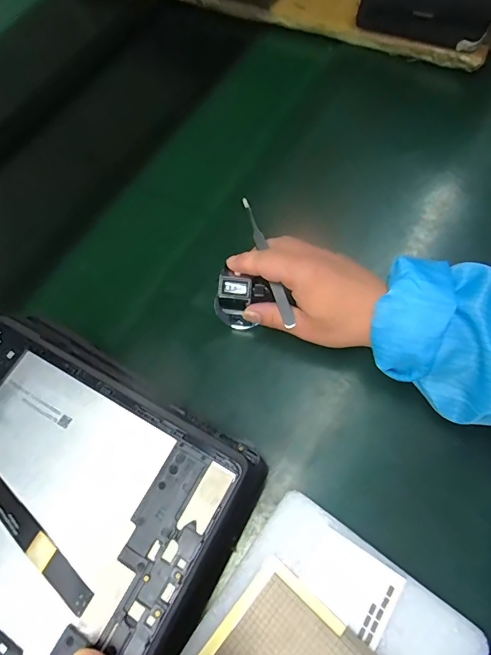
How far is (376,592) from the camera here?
0.966ft

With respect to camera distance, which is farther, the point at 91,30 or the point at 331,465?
the point at 91,30

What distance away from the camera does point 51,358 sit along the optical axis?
1.000ft

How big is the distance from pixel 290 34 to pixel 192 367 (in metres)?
0.475

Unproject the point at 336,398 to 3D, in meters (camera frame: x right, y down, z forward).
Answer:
(0.080, 0.062, 0.361)

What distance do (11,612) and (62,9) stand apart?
0.915 m

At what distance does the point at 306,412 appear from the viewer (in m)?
0.357

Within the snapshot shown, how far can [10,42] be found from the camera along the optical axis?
0.811 meters

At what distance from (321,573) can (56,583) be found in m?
0.175

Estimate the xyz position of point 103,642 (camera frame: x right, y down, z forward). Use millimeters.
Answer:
(-76, 170, 237)

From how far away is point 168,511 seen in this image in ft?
0.829

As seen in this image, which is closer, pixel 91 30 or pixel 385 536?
pixel 385 536

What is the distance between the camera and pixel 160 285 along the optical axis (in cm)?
43.0

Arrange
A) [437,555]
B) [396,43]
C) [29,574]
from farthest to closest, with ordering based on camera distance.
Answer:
[396,43] > [437,555] > [29,574]

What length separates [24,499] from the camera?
0.271 meters

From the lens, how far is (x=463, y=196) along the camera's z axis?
16.76 inches

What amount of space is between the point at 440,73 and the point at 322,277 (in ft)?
1.218

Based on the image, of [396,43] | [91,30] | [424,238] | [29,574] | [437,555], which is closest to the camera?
[29,574]

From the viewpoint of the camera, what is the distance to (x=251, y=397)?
1.200ft

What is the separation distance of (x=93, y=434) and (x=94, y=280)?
0.218 metres

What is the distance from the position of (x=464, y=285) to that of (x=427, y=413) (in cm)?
11.1

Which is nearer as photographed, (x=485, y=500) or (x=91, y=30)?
(x=485, y=500)

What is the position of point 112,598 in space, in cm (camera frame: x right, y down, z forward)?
(-7.4, 15.3, 24.7)
